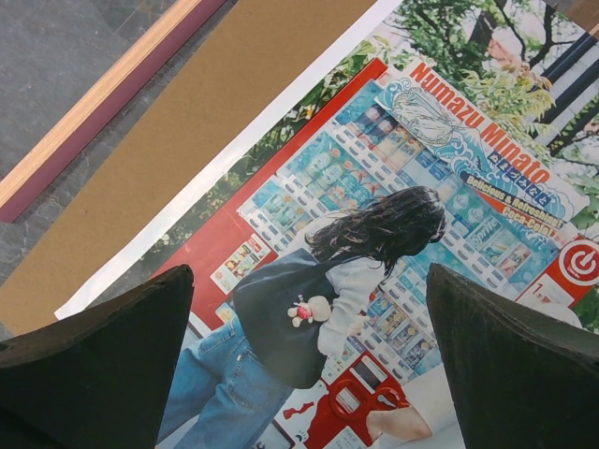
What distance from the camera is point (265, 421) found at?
0.854ft

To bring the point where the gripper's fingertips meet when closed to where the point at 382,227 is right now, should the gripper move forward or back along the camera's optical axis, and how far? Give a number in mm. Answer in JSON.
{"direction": "forward", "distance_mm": 117}

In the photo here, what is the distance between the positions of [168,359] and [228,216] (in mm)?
165

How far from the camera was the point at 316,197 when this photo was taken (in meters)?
0.276

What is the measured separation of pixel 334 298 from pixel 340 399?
0.064 metres

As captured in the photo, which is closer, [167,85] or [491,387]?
[491,387]

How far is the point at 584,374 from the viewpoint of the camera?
0.062m

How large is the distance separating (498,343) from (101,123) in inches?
12.30

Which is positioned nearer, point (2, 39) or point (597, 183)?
point (597, 183)

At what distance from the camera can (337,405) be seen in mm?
255

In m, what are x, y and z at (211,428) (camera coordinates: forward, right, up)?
(0.265, -0.057, -0.134)

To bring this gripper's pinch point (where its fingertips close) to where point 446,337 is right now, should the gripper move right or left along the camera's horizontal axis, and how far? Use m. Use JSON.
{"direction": "right", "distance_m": 0.043}

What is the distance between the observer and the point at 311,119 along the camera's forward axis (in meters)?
0.285

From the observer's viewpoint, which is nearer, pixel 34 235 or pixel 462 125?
pixel 462 125

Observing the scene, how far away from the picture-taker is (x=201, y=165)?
29.3 cm

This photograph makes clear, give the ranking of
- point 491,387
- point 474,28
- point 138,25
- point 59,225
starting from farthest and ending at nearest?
point 138,25 → point 59,225 → point 474,28 → point 491,387

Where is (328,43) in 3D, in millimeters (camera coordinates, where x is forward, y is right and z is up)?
(291, 21, 131)

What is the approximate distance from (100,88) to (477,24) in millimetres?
277

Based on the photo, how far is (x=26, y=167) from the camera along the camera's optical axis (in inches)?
11.79

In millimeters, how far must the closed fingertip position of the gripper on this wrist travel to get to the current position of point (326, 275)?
120

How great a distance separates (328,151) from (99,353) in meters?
0.218

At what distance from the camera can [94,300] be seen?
0.946 ft

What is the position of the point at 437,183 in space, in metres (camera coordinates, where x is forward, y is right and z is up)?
(0.264, 0.091, 0.027)

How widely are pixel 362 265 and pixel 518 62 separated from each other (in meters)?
0.173

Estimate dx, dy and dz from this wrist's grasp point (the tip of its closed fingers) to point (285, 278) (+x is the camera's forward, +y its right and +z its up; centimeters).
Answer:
(12.2, -1.2, -1.8)

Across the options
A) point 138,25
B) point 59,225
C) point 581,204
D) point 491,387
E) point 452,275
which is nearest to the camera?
point 491,387

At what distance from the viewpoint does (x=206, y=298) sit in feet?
0.912
